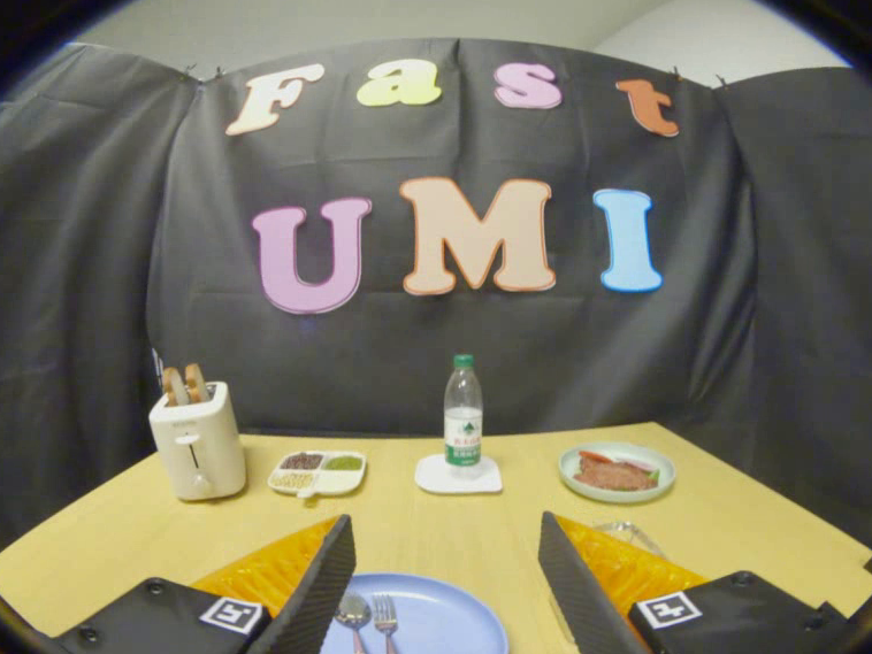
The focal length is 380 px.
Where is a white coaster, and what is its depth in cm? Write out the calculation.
Position in the image: (458, 478)
Edges: (414, 474), (500, 474)
Apparent size = 500 - 414 = 86 px
Physical size: about 14.4 cm
Depth = focal length * physical size / apparent size = 380 * 14.4 / 86 = 63.6 cm
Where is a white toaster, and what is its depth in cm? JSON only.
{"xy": [198, 443], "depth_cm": 45.2}
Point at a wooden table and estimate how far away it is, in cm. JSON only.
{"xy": [445, 531], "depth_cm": 45.5}
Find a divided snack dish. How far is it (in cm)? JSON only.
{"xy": [315, 472], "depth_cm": 58.4}
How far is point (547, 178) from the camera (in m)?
0.782
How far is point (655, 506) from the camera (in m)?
0.474
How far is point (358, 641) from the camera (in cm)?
24.4
